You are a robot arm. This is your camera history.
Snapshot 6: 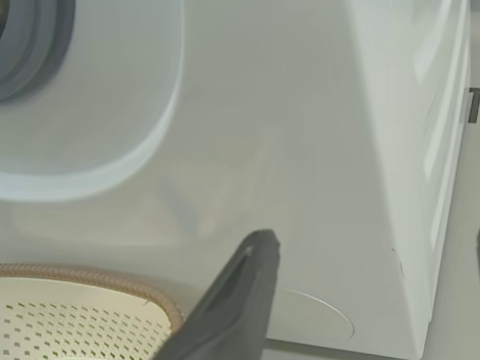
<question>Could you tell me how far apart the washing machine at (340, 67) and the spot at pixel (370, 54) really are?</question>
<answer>1.4 centimetres</answer>
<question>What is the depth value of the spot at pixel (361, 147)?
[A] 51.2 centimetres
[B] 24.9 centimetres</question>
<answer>B</answer>
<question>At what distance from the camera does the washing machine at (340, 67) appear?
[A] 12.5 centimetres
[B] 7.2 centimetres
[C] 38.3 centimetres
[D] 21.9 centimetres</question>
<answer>D</answer>
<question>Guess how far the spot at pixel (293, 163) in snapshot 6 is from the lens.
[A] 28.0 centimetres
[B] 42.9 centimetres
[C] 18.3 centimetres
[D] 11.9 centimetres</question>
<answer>A</answer>
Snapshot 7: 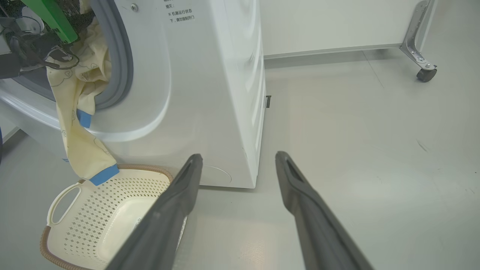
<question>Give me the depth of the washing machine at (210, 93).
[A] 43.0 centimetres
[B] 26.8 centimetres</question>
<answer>B</answer>
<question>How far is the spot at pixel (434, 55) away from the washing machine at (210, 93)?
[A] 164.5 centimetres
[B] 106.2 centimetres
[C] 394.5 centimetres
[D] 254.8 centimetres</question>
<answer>B</answer>
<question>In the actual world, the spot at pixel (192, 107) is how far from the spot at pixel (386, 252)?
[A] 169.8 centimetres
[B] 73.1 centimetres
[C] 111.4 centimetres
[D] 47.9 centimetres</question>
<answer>D</answer>
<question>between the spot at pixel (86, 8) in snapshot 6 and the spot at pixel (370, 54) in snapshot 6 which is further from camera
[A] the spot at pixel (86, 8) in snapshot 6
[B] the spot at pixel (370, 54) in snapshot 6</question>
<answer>A</answer>
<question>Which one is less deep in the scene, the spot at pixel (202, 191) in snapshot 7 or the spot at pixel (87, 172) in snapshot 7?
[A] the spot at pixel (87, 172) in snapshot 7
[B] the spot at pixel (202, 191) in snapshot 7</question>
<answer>A</answer>
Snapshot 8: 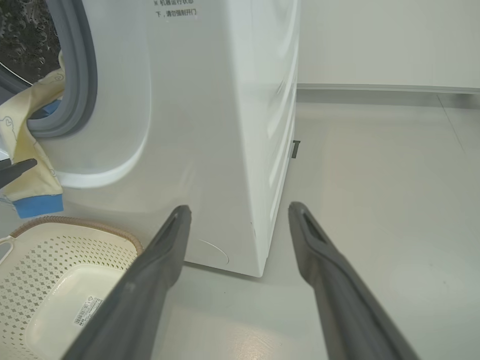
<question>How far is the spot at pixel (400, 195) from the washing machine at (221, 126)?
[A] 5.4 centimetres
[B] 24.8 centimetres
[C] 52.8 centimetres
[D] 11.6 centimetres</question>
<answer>C</answer>
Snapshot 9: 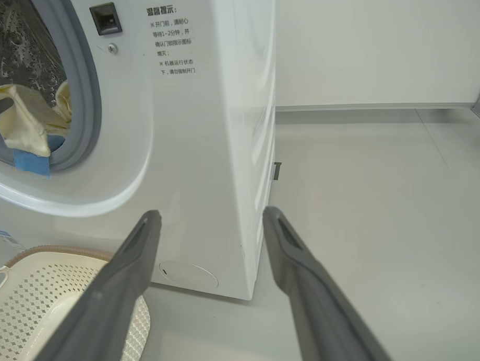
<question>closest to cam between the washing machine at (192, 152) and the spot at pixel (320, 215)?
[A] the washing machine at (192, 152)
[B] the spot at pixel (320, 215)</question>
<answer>A</answer>
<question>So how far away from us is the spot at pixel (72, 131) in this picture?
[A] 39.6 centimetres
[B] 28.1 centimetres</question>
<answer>B</answer>
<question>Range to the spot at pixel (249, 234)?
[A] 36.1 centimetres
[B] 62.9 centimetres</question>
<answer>A</answer>
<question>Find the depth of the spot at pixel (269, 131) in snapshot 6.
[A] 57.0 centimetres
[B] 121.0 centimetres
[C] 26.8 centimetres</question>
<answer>C</answer>
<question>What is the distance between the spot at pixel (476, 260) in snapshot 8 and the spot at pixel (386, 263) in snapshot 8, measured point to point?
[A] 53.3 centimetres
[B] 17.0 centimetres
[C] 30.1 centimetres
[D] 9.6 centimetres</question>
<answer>B</answer>
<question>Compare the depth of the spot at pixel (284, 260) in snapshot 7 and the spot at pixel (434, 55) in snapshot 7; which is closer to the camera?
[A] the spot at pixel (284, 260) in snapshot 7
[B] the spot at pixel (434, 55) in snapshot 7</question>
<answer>A</answer>
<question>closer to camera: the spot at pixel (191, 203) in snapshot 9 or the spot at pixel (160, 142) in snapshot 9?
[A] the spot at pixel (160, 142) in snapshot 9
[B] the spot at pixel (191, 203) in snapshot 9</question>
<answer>A</answer>
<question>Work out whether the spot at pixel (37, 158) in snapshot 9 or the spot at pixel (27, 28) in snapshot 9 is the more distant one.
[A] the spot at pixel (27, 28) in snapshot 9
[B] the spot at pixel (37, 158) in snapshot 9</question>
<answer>A</answer>
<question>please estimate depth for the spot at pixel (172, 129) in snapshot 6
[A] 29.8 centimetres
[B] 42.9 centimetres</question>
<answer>A</answer>
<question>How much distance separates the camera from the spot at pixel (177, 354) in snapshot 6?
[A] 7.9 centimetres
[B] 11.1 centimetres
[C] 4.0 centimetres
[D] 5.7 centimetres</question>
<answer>A</answer>
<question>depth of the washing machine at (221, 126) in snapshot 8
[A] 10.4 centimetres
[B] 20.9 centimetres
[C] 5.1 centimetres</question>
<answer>B</answer>
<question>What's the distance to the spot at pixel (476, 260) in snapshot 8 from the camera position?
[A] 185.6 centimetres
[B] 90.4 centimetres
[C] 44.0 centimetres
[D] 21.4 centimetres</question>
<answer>C</answer>
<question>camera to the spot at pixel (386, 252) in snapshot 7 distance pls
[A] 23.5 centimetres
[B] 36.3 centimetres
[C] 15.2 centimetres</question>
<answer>B</answer>
